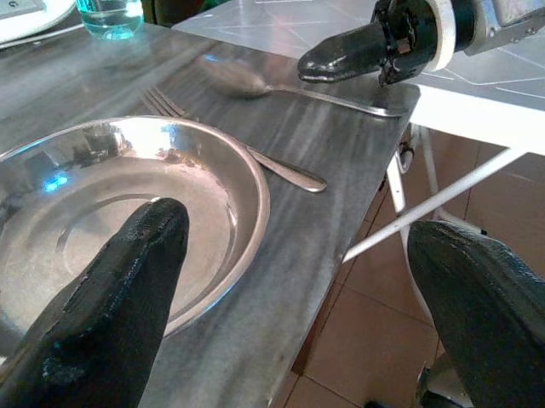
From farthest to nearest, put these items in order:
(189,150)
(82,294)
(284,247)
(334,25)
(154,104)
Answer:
(334,25) > (154,104) > (189,150) > (284,247) > (82,294)

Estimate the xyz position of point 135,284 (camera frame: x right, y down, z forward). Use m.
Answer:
(-0.027, 0.016, 0.066)

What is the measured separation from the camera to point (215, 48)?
397mm

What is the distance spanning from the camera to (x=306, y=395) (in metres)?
0.800

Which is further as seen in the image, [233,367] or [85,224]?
[85,224]

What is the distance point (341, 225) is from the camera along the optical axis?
21.2 cm

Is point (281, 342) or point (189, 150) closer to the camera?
point (281, 342)

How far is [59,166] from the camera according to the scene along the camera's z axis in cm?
21.1

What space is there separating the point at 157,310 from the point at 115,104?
10.75 inches

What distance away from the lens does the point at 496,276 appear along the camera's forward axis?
0.067m

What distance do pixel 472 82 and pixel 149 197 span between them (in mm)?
340

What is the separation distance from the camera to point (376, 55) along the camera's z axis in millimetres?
273

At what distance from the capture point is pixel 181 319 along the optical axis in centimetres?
13.4

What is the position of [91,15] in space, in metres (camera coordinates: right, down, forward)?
(-0.214, -0.216, 0.393)

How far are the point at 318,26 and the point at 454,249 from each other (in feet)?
1.525

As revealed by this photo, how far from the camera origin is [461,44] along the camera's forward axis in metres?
0.260

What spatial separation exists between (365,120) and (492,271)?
0.243 m

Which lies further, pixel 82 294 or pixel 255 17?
pixel 255 17

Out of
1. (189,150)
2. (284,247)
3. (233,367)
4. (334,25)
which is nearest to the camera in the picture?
(233,367)

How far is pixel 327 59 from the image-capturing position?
277 mm

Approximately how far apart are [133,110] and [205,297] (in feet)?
0.712

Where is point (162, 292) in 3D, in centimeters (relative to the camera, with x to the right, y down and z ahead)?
(-2.8, 2.2, 8.2)

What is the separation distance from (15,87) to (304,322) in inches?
13.56
